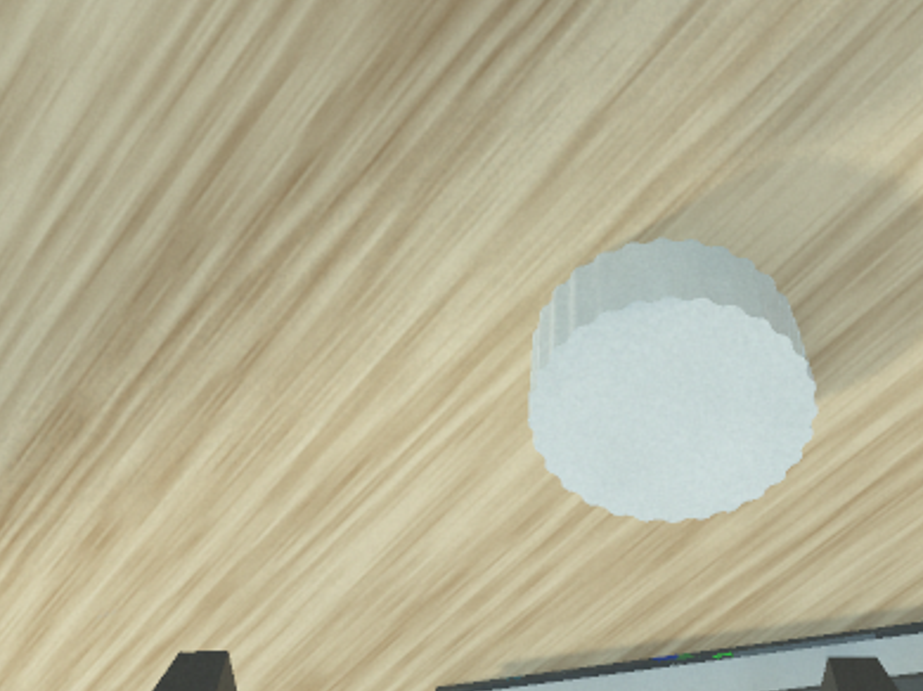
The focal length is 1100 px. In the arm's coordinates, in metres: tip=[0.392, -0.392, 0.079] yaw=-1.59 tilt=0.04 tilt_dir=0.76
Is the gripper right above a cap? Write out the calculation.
Cap: at (670, 382)
Where the gripper would land: (540, 399)
Error right in the picture: about 0.016 m
Error up in the picture: about 0.014 m
Picture right, in the arm's axes = (cos(yaw), sin(yaw)) = (cos(-1.59), sin(-1.59)) = (-0.019, -1.000)
Picture up, in the arm's axes = (-sin(yaw), cos(yaw)) = (1.000, -0.019)
Move = error right * picture right + error up * picture up = 0.016 * (-0.019, -1.000) + 0.014 * (1.000, -0.019) = (0.014, -0.016) m
Goal = tip + move = (0.392, -0.392) + (0.014, -0.016) = (0.406, -0.408) m
Length of the move = sqrt(0.014^2 + (-0.016)^2) = 0.021 m
Lined up (within 0.02 m)? 0.021 >= 0.02, so no
